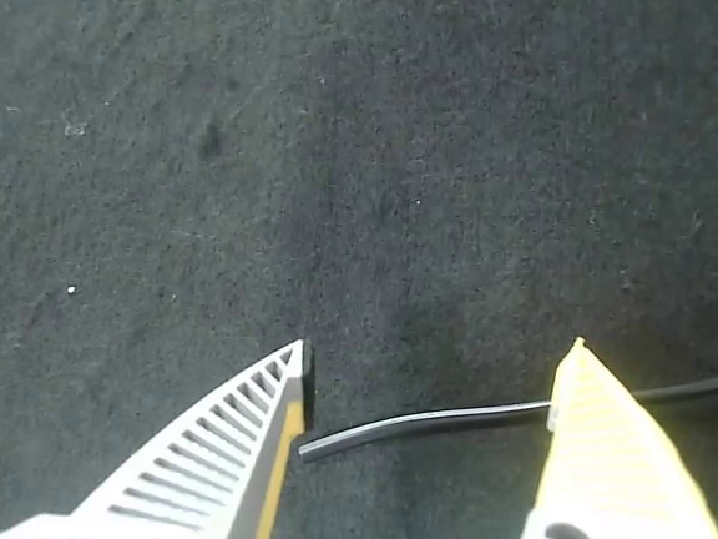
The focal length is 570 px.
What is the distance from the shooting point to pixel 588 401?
0.11m

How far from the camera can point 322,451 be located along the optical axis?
152 millimetres

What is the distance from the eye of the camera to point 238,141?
0.17 metres

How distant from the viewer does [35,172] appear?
18.6 centimetres

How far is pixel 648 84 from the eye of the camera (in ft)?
0.50

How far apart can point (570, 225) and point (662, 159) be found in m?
0.03

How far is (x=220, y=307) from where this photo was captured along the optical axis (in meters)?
0.17

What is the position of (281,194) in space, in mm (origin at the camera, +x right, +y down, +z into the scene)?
(-23, -22, 167)

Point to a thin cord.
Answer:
[426, 418]

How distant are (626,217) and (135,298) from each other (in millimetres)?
140

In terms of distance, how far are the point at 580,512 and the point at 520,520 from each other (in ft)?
0.22

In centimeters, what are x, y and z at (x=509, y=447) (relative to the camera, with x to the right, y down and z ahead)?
(3.7, 4.4, 14.3)

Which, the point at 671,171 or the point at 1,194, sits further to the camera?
the point at 1,194

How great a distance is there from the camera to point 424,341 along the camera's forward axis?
0.15 m

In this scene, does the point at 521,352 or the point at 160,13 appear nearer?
the point at 521,352

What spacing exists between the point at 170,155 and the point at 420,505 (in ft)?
0.41

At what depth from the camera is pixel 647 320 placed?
14.3 cm
